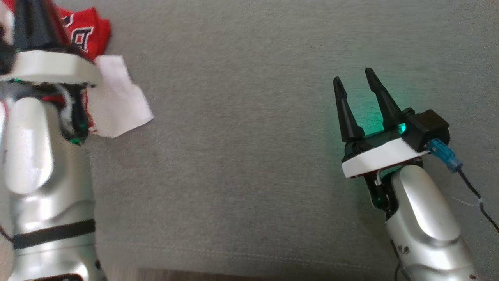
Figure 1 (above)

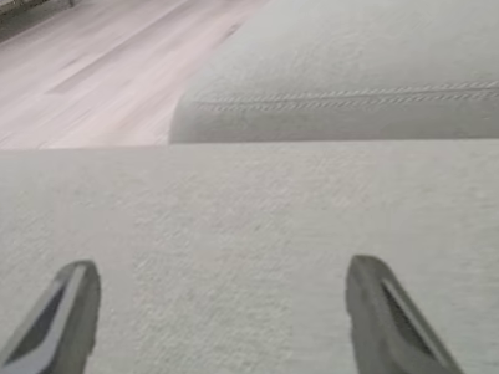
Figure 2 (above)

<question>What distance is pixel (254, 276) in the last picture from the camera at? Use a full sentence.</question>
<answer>The camera is separated from pixel (254, 276) in the last picture by 0.221 m.</answer>
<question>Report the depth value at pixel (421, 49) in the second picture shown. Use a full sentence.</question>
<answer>The camera is separated from pixel (421, 49) in the second picture shown by 0.496 m.</answer>
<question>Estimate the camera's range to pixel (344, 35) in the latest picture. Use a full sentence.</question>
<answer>The estimated depth of pixel (344, 35) in the latest picture from the camera is 0.542 m.</answer>
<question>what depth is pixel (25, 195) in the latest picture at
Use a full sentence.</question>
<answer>The photo places pixel (25, 195) in the latest picture at a depth of 0.341 m.</answer>
